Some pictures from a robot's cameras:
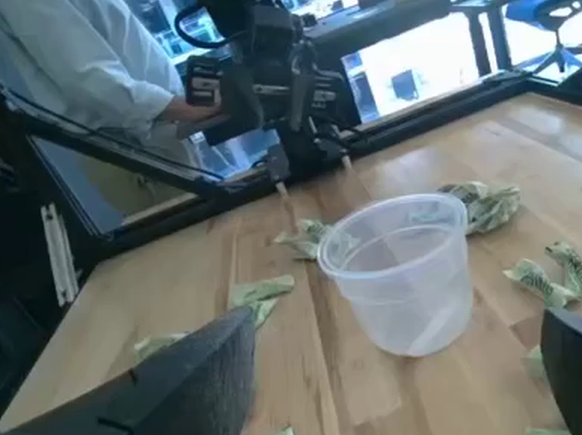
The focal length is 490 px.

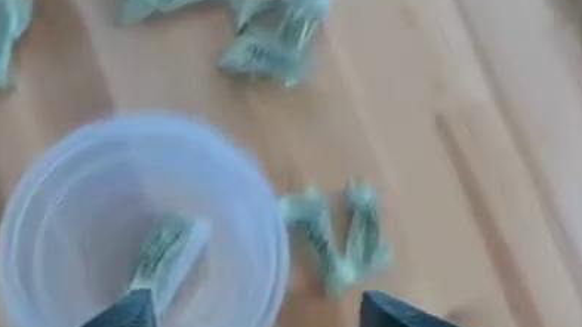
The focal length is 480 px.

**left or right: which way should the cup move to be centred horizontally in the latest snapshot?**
right

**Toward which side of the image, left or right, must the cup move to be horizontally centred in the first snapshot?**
left

